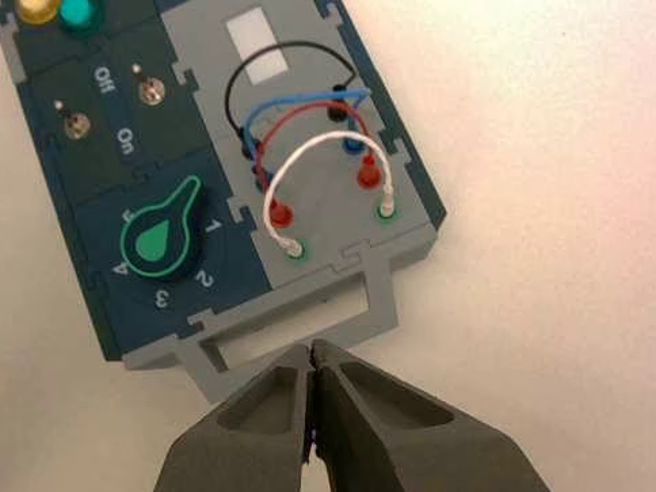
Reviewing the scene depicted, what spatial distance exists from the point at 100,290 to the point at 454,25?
1.055 ft

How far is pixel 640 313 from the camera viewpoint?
1.315 ft

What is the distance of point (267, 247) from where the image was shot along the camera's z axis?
1.105ft

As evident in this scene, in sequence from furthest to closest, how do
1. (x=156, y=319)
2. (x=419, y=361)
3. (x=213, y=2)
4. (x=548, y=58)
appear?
(x=548, y=58) → (x=419, y=361) → (x=213, y=2) → (x=156, y=319)

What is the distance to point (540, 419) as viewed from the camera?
0.392 m

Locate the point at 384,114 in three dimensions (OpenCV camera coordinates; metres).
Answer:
(0.032, -0.078, 0.348)

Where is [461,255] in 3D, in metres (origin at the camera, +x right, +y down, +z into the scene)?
(0.092, 0.007, 0.415)

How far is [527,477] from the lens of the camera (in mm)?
76

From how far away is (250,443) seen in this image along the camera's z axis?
0.081m

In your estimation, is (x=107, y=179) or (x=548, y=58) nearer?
(x=107, y=179)

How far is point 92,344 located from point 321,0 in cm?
29.2

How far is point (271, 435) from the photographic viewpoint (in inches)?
3.33

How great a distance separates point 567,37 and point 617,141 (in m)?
0.086

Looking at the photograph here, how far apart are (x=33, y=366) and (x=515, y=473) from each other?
43.0cm

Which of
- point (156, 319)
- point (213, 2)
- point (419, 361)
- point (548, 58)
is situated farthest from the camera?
point (548, 58)

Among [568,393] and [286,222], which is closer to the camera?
[286,222]

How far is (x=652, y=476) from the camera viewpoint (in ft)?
1.252

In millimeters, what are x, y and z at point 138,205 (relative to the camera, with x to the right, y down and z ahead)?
(-117, -25, 347)

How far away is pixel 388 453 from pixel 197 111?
0.312 meters

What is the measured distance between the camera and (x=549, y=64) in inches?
17.22

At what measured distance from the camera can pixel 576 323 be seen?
40.2 cm

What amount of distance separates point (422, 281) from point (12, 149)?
0.344m
